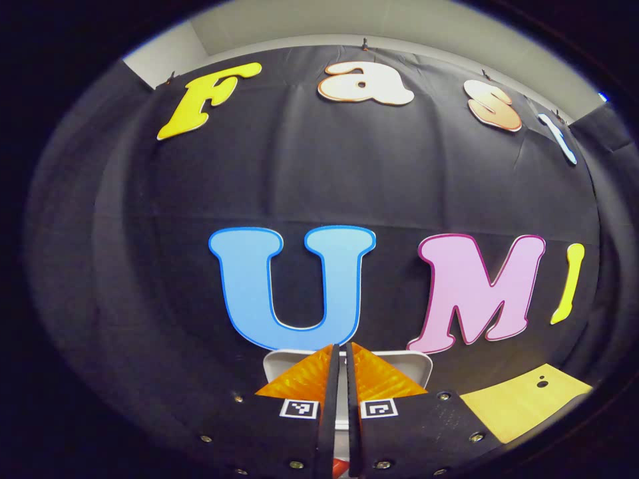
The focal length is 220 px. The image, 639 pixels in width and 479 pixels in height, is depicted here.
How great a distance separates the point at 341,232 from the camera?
0.387 m

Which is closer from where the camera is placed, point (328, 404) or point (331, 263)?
point (328, 404)

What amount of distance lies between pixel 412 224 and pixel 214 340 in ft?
1.793

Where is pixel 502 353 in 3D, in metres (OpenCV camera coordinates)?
(0.478, 0.350, 0.327)

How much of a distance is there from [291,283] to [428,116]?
520mm

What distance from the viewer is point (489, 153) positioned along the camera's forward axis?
344 mm

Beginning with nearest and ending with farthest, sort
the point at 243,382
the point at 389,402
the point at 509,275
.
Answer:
the point at 389,402 → the point at 509,275 → the point at 243,382

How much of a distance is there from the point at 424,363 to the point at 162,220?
609mm

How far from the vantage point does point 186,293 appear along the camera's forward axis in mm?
429

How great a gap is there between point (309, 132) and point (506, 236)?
0.502m

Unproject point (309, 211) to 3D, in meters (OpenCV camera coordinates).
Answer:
(-0.019, -0.060, 0.397)

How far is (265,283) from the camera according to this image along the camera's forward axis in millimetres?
397

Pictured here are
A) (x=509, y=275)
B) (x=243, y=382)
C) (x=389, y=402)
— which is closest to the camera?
(x=389, y=402)

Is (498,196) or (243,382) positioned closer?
(498,196)

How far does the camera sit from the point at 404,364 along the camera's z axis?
18.0 cm

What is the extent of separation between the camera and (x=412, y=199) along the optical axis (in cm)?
37.4

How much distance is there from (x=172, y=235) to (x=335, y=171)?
0.415 m

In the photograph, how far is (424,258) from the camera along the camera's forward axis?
0.364 meters

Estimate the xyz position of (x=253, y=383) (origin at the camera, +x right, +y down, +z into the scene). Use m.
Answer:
(-0.192, 0.434, 0.428)

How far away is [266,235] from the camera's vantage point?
39.7cm

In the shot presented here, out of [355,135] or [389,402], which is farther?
[355,135]

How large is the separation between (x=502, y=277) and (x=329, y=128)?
528 millimetres

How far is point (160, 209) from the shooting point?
0.432 meters
